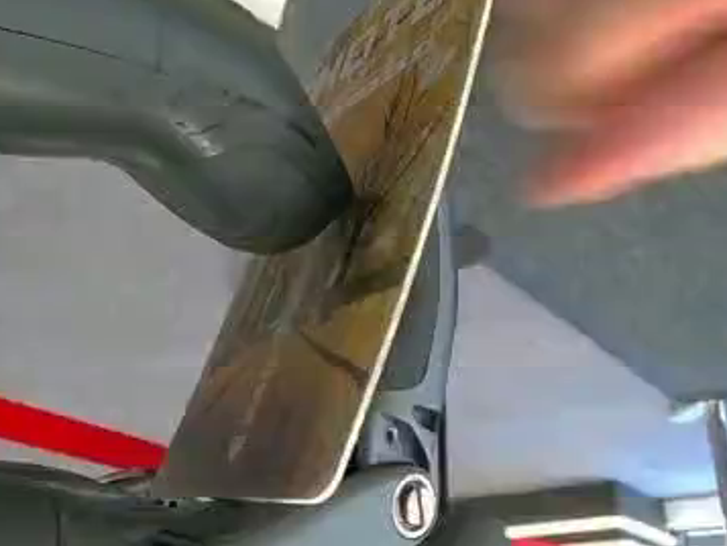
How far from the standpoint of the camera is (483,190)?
231.9cm

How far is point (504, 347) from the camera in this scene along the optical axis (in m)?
3.37

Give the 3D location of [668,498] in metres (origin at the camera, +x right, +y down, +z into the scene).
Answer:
(2.029, 1.506, 5.925)

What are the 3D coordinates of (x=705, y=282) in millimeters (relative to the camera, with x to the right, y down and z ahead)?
(1077, 31, 2843)

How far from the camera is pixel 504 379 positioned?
3.74 metres

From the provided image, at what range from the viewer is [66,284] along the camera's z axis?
111.14 inches

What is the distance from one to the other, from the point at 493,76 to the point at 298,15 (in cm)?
61.7

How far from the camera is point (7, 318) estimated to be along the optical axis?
3079 mm

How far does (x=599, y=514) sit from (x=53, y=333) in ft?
12.30

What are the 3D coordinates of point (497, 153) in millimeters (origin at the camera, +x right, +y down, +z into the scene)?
(320, -286, 2158)

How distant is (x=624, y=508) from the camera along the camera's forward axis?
5.54m

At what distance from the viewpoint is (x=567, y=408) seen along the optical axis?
410.7 cm

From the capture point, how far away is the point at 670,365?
3559mm

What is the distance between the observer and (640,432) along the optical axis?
4.51m

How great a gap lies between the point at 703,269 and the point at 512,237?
2.150 ft
